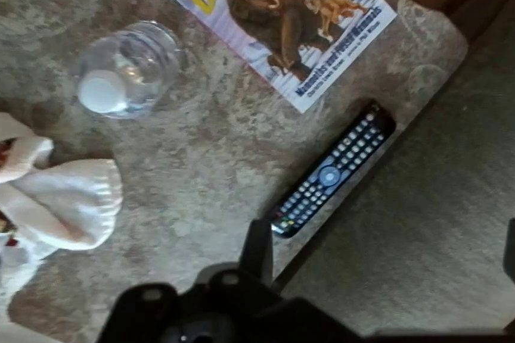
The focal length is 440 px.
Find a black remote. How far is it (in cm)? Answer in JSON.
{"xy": [369, 131], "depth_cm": 52.3}
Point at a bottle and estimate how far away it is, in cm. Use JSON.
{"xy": [128, 65], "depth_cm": 33.7}
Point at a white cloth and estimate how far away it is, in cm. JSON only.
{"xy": [59, 202], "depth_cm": 50.6}
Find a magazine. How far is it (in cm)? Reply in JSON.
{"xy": [297, 12], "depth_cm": 48.0}
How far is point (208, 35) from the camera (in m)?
0.48
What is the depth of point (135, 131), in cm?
51.3
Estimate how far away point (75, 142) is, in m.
0.51
